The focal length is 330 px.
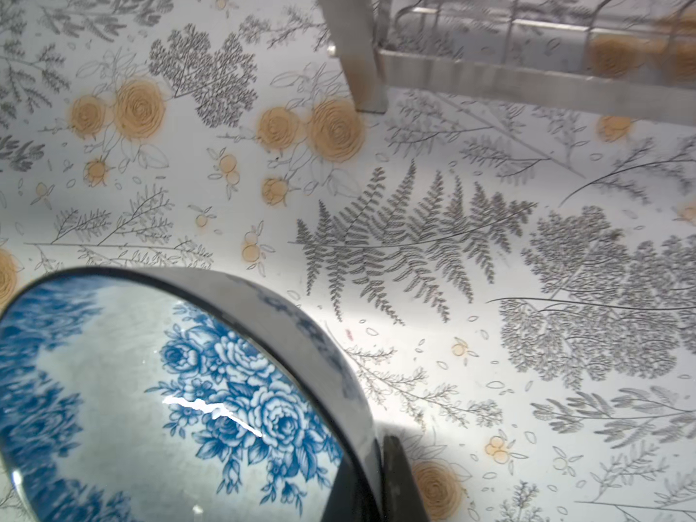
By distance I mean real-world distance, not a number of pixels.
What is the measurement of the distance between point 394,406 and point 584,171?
0.188 m

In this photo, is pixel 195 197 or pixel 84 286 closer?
pixel 84 286

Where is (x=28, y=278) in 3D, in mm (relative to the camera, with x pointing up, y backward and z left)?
(-13, -273, 248)

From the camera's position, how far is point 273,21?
0.233 m

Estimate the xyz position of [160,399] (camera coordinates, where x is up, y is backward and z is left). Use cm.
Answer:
(-4.7, -12.1, 6.7)

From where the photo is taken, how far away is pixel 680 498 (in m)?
0.189

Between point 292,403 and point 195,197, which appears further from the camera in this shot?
point 195,197

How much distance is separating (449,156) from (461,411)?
0.159 metres

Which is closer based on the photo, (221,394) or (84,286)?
(84,286)

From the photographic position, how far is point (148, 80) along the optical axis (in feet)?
0.825

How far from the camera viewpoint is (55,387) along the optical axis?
10.6 cm

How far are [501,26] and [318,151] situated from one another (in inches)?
5.43

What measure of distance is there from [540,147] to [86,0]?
33.8 centimetres

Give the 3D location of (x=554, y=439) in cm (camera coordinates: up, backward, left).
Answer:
(-10.9, -20.2, -13.6)

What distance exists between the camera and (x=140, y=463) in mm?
118

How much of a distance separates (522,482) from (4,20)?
0.490 m

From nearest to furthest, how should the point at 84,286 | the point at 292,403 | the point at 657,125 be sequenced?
the point at 84,286
the point at 292,403
the point at 657,125

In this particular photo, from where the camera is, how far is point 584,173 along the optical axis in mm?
197

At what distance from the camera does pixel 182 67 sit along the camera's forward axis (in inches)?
9.70

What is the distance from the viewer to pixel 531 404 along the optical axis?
0.672ft

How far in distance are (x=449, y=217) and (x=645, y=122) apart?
12.8cm

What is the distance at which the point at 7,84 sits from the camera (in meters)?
0.273

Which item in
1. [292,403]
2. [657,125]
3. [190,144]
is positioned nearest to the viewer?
[292,403]
